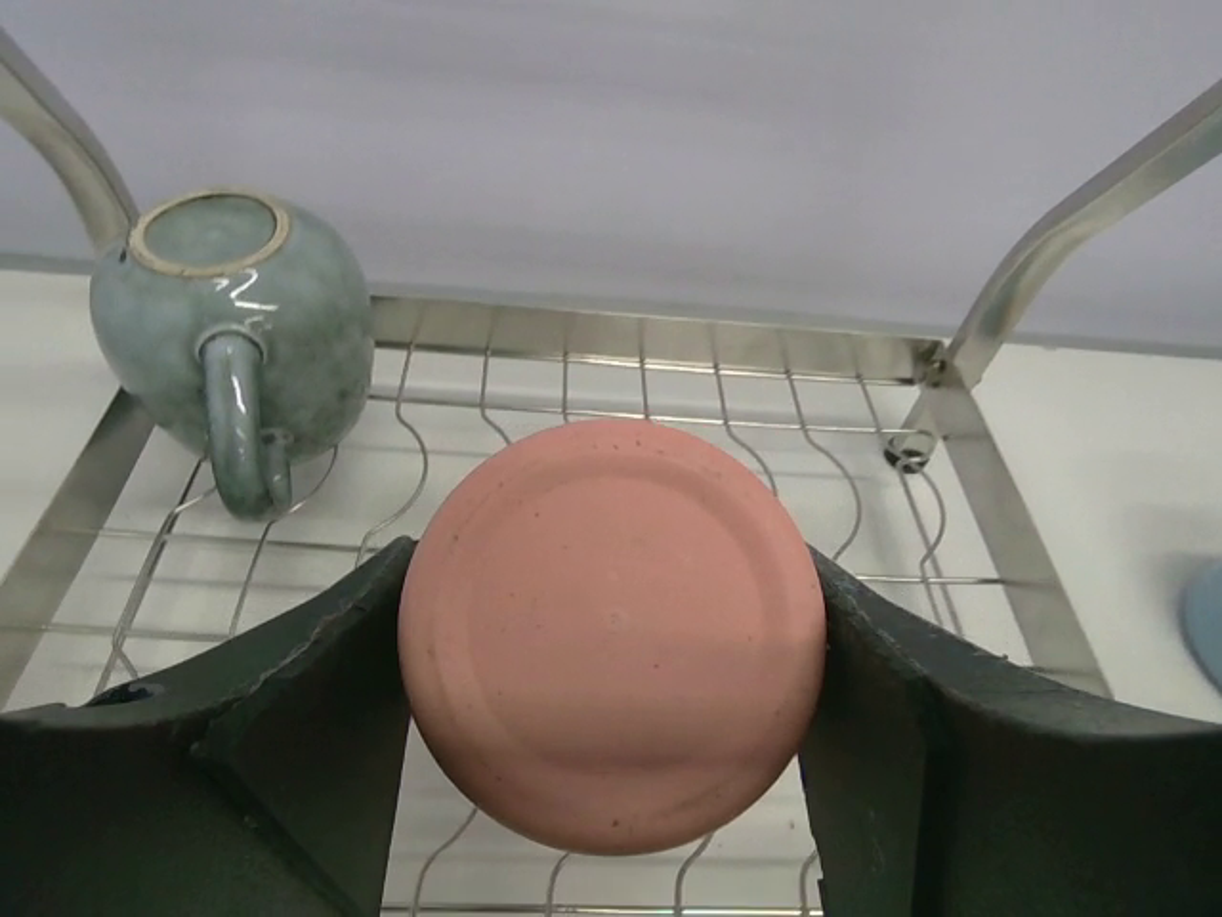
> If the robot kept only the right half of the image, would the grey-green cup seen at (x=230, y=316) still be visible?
No
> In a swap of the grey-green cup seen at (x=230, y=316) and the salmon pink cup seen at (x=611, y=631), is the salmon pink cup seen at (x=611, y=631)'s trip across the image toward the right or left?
Left
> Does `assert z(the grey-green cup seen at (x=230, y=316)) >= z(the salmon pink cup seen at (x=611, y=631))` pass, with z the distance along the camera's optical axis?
Yes
